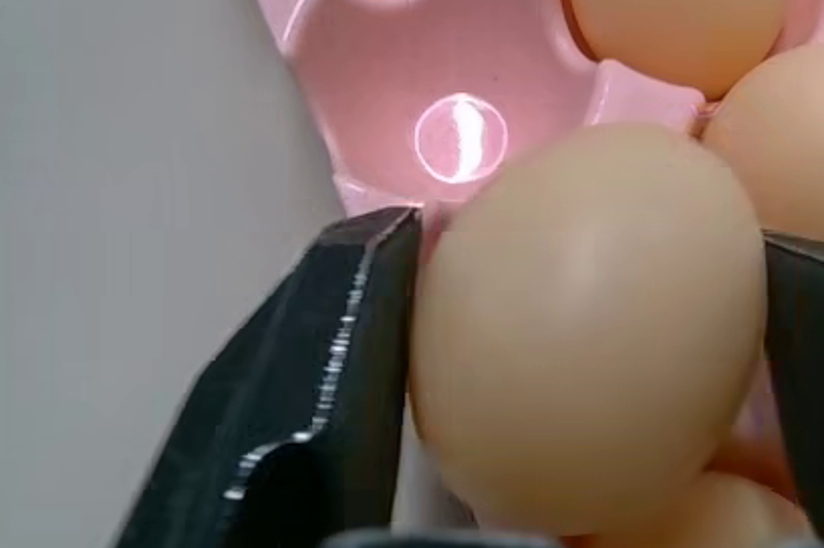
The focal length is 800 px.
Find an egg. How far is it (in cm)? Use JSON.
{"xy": [589, 325], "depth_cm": 7.7}
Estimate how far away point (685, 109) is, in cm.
12.7
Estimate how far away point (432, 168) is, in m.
0.138
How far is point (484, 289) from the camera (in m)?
0.082
